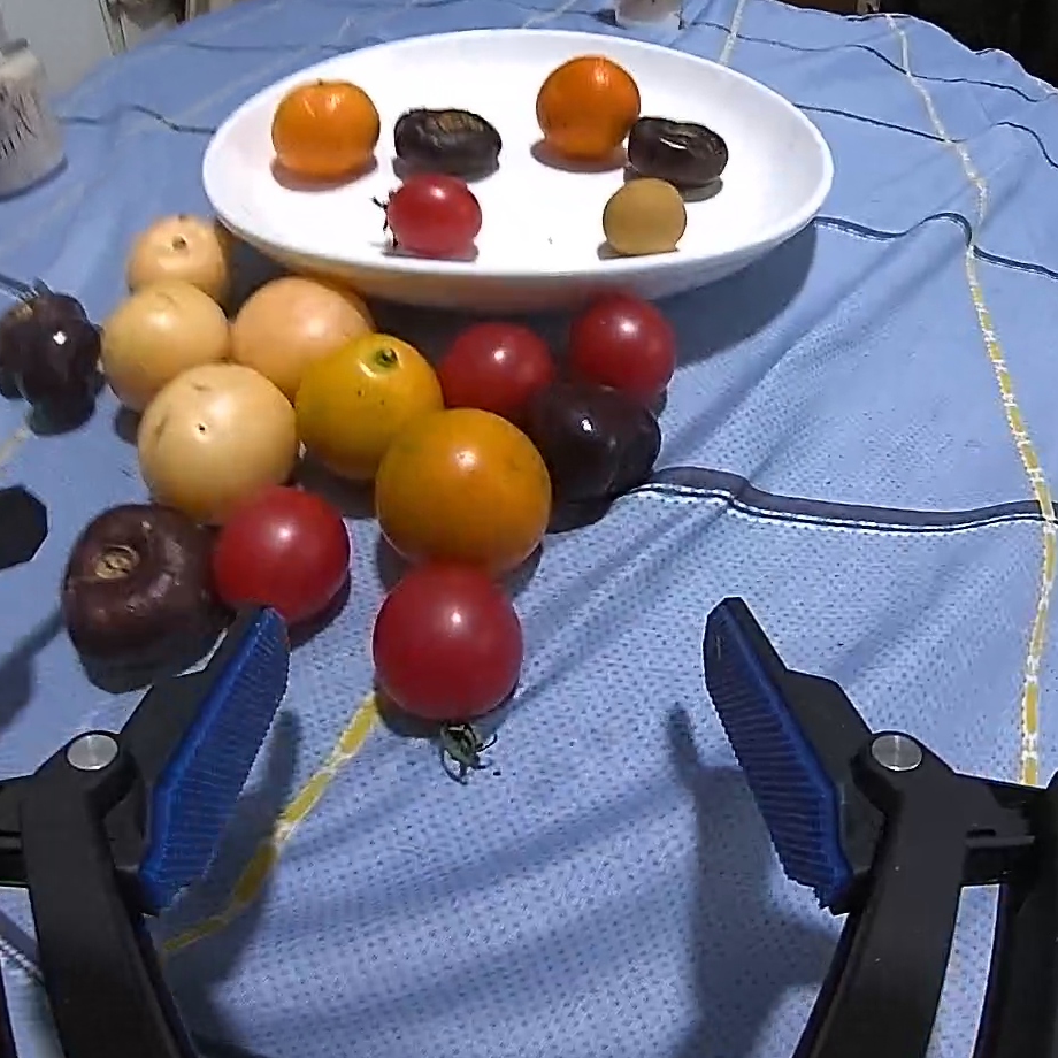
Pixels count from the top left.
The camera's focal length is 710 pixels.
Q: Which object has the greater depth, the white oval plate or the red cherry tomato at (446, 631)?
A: white oval plate
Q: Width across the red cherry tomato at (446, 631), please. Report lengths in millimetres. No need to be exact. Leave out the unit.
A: 28
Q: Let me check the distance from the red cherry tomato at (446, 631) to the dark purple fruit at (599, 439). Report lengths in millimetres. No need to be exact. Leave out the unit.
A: 58
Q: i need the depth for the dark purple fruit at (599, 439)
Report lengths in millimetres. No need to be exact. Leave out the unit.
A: 160
